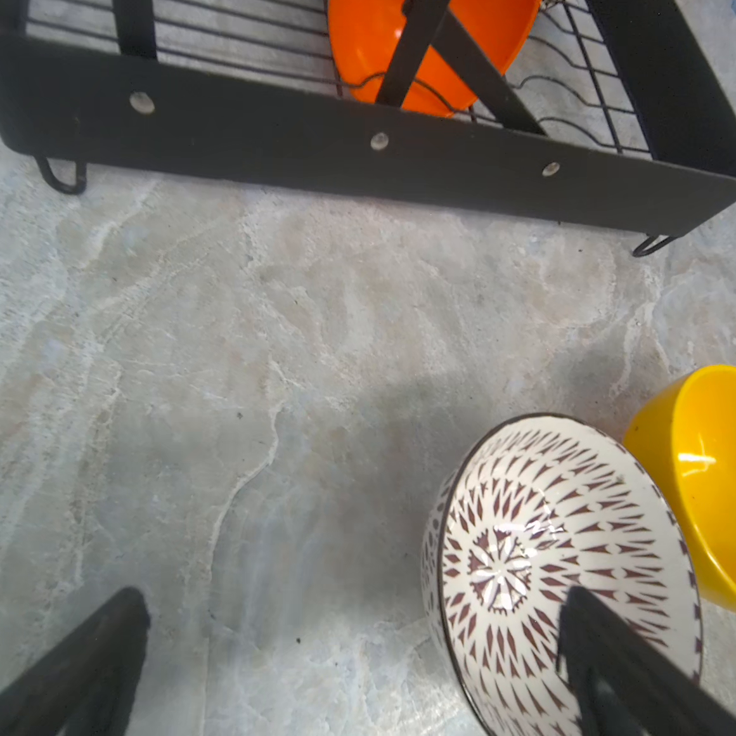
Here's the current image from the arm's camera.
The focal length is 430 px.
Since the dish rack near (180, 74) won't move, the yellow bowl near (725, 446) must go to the left in the image to meet it.
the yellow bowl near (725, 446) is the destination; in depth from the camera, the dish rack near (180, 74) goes farther
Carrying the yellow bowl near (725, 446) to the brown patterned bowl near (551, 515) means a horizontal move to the left in the frame.
